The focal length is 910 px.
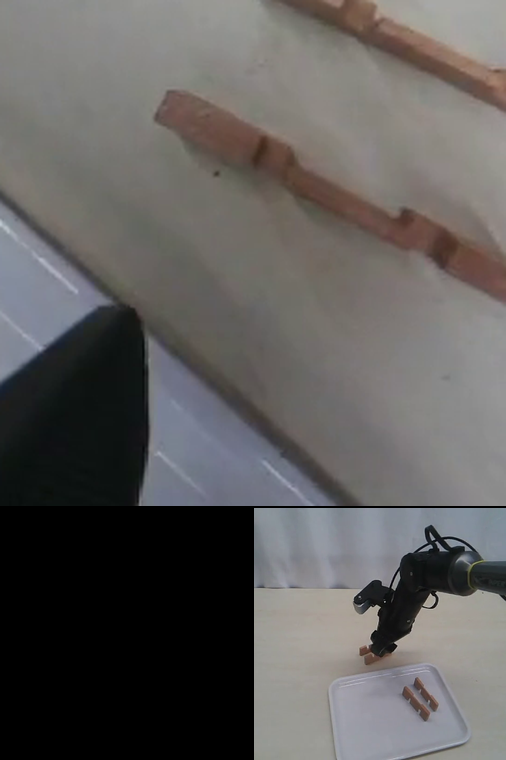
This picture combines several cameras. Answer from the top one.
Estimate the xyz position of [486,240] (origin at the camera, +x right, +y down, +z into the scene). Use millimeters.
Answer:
(48, -2, 185)

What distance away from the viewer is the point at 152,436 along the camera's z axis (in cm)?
19.0

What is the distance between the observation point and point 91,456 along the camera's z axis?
102 millimetres

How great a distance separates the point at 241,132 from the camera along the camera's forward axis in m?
0.176

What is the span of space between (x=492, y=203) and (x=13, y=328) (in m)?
0.098

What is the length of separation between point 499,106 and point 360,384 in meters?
0.063

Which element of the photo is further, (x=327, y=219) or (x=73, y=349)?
(x=327, y=219)

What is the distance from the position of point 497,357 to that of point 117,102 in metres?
0.093

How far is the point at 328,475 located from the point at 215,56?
0.088m

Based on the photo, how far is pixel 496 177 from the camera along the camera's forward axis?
7.22 inches

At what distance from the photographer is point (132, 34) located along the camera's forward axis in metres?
0.179

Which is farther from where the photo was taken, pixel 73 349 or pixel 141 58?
pixel 141 58

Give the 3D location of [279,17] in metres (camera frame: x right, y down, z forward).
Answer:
(0.005, -0.047, 0.178)

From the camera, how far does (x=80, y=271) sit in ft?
0.610

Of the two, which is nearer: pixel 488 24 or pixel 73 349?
pixel 73 349

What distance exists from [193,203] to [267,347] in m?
0.033

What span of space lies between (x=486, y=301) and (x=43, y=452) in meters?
0.120

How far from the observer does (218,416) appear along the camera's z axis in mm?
189

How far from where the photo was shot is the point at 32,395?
3.73 inches

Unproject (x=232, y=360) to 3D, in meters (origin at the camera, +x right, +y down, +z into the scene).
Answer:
(-0.004, 0.021, 0.189)

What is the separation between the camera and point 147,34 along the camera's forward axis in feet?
0.587
